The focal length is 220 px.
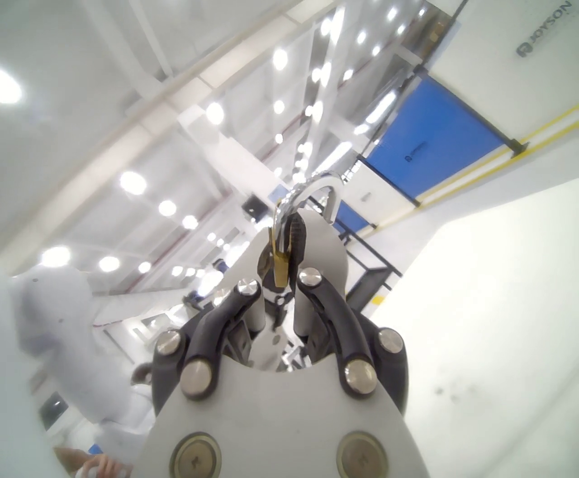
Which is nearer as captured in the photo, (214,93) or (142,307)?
(214,93)

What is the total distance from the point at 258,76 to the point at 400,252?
4.113m

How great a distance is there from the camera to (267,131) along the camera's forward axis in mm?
5479

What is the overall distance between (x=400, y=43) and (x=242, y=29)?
5.322 meters

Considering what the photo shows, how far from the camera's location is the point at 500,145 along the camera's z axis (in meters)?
1.753

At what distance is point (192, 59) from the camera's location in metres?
3.449

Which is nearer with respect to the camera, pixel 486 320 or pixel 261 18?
pixel 486 320

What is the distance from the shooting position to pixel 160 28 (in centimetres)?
282.2

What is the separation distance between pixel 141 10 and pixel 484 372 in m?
4.222

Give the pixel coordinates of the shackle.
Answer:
(315, 187)

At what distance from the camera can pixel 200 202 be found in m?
5.573

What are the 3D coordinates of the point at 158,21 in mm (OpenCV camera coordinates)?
(-1714, -2745, 2737)

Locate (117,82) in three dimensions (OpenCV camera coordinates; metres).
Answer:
(-2.381, -2.036, 2.928)

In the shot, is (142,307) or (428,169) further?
(142,307)

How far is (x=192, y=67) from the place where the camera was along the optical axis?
3434mm

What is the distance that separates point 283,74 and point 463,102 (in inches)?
155.71

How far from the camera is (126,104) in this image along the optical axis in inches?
127.32

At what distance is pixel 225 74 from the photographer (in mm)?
3545
